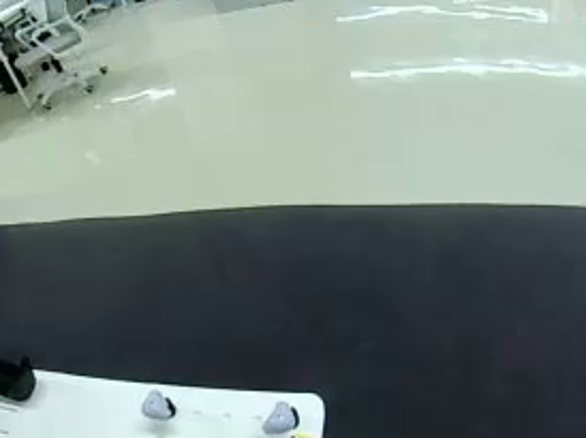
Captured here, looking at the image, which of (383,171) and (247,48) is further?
(247,48)

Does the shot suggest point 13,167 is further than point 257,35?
No

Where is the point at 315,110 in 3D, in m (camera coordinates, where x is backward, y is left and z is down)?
(-2.120, -0.127, -0.512)

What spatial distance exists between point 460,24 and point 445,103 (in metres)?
1.22

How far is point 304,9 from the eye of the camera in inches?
132.64

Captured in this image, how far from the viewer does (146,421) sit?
0.26 metres

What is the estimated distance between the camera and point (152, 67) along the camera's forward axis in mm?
2985

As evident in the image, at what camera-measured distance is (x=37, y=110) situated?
2.96 m

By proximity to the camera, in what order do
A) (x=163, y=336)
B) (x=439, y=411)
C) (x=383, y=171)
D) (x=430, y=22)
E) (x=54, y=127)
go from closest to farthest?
1. (x=439, y=411)
2. (x=163, y=336)
3. (x=383, y=171)
4. (x=54, y=127)
5. (x=430, y=22)

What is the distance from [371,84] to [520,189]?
3.273 ft

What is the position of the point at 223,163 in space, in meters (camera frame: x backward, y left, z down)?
(-1.916, 0.289, -0.237)

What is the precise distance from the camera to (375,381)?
0.899ft

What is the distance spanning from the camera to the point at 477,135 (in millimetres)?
1805

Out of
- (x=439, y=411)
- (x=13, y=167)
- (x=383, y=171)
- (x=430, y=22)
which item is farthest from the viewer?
(x=430, y=22)

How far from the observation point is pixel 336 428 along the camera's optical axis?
252 mm

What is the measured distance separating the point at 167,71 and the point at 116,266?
276.7 centimetres

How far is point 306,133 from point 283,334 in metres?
1.73

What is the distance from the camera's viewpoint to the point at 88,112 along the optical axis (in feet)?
8.72

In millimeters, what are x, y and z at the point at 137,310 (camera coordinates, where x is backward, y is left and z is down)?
(-335, 121, 72)

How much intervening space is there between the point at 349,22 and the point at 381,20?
231 mm

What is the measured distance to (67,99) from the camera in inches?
115.24

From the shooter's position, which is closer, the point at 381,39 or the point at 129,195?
the point at 129,195

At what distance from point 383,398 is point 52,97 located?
3.52m
